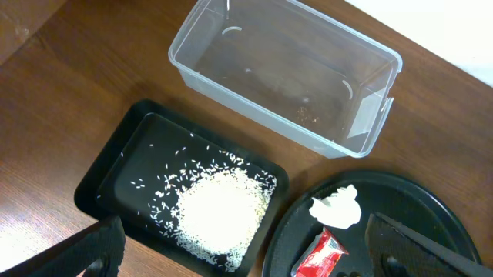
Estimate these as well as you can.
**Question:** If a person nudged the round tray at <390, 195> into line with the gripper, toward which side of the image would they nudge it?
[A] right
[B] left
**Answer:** B

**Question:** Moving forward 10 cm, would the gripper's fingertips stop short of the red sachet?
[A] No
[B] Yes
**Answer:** B

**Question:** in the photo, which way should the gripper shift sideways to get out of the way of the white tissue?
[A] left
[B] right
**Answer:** A

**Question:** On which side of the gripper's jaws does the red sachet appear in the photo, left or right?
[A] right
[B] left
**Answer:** A

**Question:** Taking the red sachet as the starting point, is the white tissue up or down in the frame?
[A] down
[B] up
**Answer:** B

